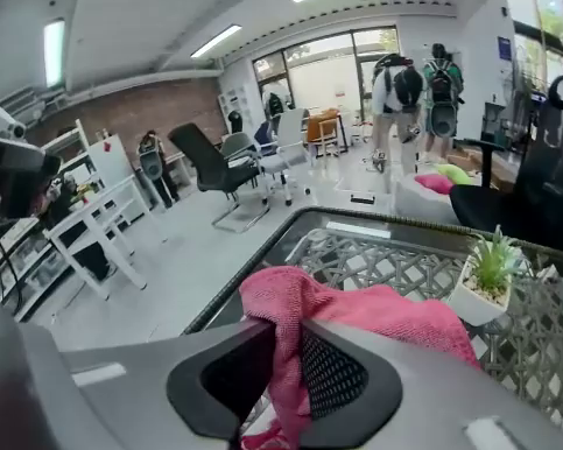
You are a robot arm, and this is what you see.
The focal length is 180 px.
* **pixel [223, 337] z distance from camera (m):** 0.07
* **pixel [162, 336] distance from lens (m):** 0.85
* **range to pixel [182, 114] (m):** 3.75
* **farther object (pixel [286, 187] | pixel [309, 238]):** pixel [286, 187]
* **pixel [322, 92] camera range (m):** 3.38
* **distance from camera to pixel [178, 170] (m):** 3.60
* **Distance (pixel [309, 238], pixel [322, 92]) (m):** 4.38
